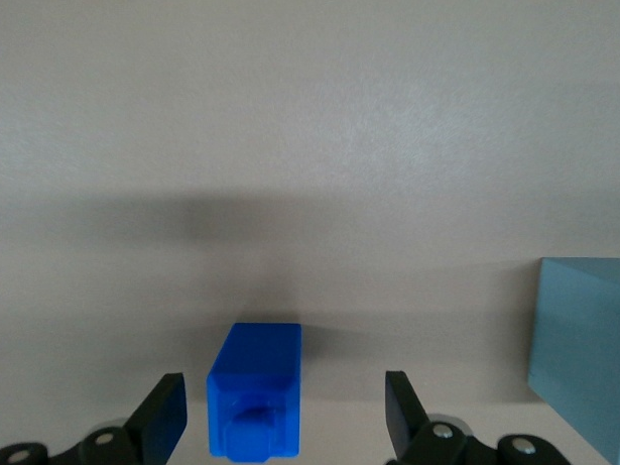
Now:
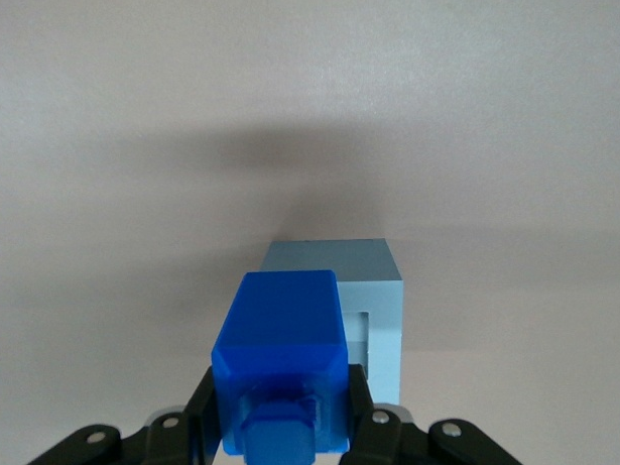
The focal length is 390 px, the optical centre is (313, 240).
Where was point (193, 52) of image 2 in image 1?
[495, 31]
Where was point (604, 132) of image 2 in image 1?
out of view
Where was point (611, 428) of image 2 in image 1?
out of view
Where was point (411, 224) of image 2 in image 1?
out of view
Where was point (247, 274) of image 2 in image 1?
moved
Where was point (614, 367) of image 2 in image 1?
out of view
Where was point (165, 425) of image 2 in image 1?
on the gripper
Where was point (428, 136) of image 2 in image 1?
out of view
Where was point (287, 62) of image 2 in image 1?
[602, 50]
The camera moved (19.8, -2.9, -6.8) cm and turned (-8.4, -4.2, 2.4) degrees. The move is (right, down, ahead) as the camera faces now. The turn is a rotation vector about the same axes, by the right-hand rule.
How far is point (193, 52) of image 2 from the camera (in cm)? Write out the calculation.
In image 1: (495, 31)
Lens distortion: small
Corrected for the turn = (495, 31) rotated by (8.4, 4.2, -2.4) degrees = (540, -70)
Parallax in x = 540 - 193 = 347 px
Pixels from centre = 540 - 313 = 227 px
Depth = (focal length · move right - pixels from centre · move ahead) / parallax = (390 · 19.8 - 227 · (-6.8)) / 347 = (7722 - (-1543.6)) / 347 = 9265.6 / 347 = 26.7 cm
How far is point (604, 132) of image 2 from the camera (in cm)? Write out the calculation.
In image 1: out of view, so can't triangulate
Estimated depth ≈ 26.8 cm
